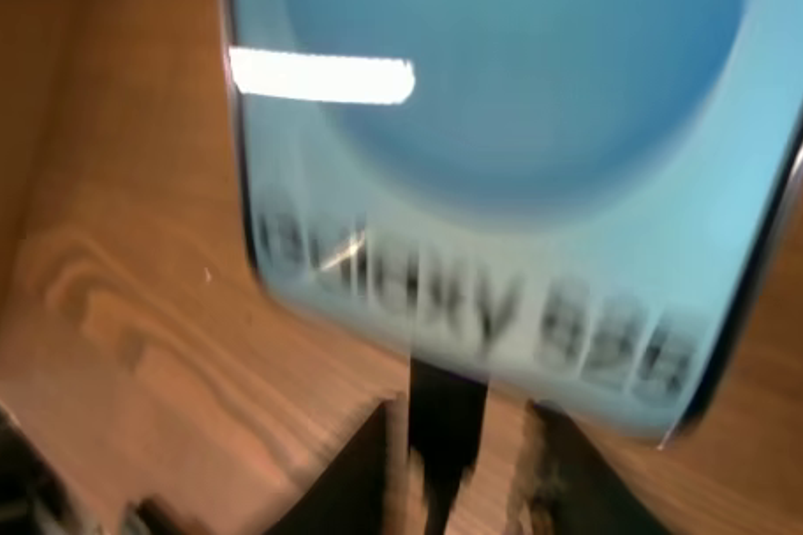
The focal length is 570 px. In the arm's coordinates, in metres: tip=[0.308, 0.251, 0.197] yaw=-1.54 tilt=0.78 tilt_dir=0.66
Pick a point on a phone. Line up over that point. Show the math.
Phone: at (537, 76)
Spot straight below the gripper: (697, 356)
Error right in the image ≈ 0.027 m, after correcting for the viewing angle (in raw pixels, the point is left of the landing spot)
Error up in the image ≈ 0.044 m
Image right, in the arm's axes = (cos(yaw), sin(yaw)) = (cos(-1.54), sin(-1.54)) = (0.031, -1.000)
Image up, in the arm's axes = (-sin(yaw), cos(yaw)) = (1.000, 0.031)
Move = error right × image right + error up × image up = 0.027 × (0.031, -1.000) + 0.044 × (1.000, 0.031) = (0.045, -0.026) m
Target = tip + move = (0.308, 0.251) + (0.045, -0.026) = (0.353, 0.225) m
Length of the move = √(0.045² + (-0.026)²) = 0.052 m
Lined up to begin with (within 0.02 m)? 0.052 ≥ 0.02, so no
